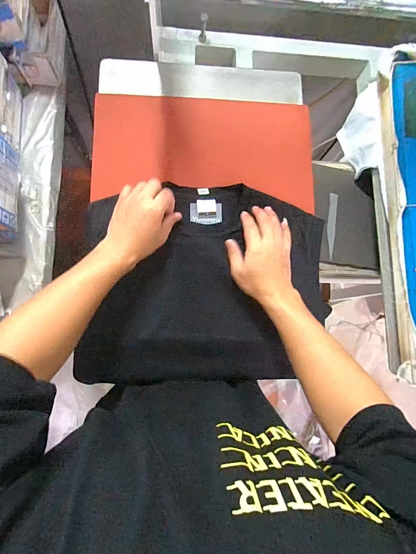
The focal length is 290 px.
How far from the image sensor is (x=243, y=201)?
51.3 cm

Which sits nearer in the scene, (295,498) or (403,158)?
(295,498)

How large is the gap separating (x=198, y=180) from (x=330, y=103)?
0.76 metres

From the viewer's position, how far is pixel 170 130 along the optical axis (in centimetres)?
53.6

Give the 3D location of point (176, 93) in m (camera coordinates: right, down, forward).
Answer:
(-0.062, -0.357, 0.568)

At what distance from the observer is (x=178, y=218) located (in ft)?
1.58

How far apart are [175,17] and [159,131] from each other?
34.9 cm

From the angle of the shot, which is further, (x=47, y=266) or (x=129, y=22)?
(x=129, y=22)

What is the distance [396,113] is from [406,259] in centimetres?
27.2

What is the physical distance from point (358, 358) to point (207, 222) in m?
1.15

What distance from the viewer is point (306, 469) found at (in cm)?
24.2

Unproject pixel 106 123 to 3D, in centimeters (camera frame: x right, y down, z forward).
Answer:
(-18.1, -27.2, 51.5)

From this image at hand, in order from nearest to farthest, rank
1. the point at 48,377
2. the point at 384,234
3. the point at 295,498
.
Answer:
the point at 295,498, the point at 48,377, the point at 384,234

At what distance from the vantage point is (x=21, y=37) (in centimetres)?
55.2

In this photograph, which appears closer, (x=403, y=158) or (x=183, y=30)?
(x=403, y=158)

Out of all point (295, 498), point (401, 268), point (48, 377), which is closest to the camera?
point (295, 498)

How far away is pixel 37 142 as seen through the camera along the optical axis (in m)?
0.64

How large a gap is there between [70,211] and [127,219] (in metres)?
0.42

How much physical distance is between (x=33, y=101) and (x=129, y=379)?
65.1 centimetres

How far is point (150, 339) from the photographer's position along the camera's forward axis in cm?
48.4

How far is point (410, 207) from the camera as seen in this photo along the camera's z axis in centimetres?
50.4

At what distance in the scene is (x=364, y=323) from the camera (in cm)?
133.7

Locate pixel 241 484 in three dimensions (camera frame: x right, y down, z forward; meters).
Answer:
(0.026, 0.161, 0.220)
